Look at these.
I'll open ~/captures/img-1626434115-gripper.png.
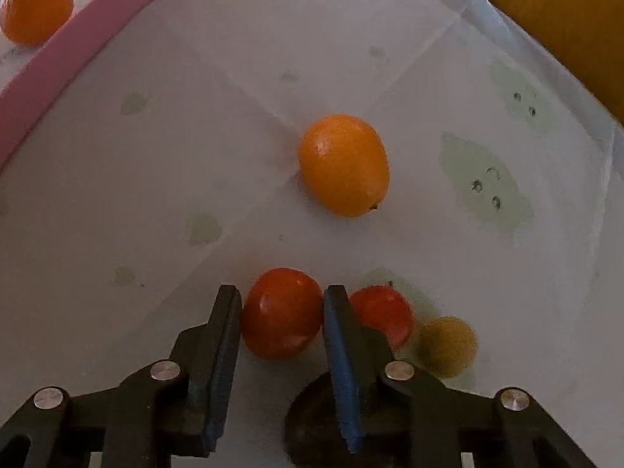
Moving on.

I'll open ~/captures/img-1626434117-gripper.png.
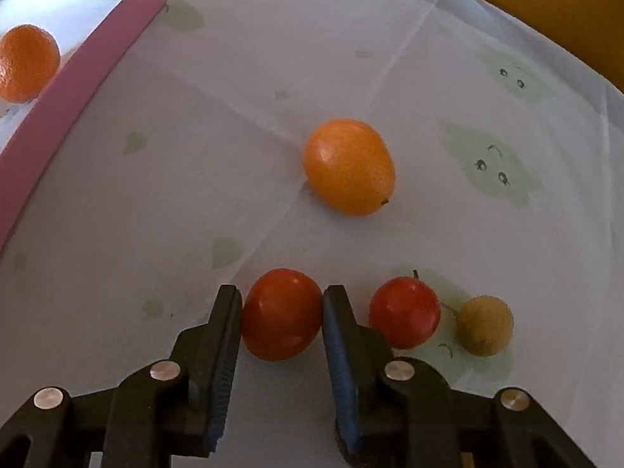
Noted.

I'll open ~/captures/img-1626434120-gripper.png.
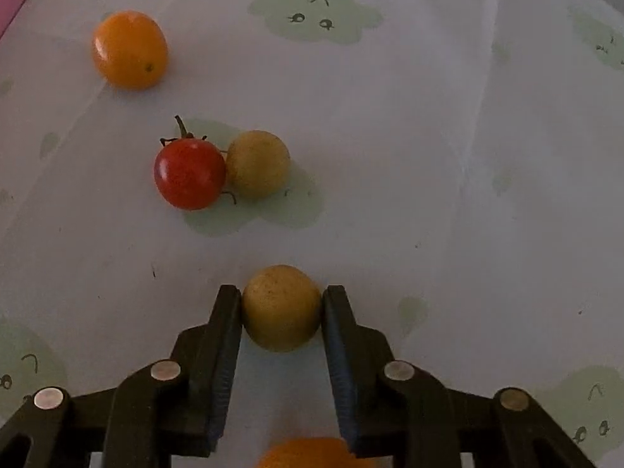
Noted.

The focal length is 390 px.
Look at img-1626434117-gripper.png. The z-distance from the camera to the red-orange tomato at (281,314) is one hundred fourteen millimetres.
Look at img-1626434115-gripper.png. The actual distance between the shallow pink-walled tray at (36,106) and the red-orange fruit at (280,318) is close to one hundred twenty-seven millimetres.
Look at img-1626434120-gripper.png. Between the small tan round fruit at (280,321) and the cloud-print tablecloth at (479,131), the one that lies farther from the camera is the cloud-print tablecloth.
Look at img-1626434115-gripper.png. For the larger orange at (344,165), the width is thirty-four millimetres.
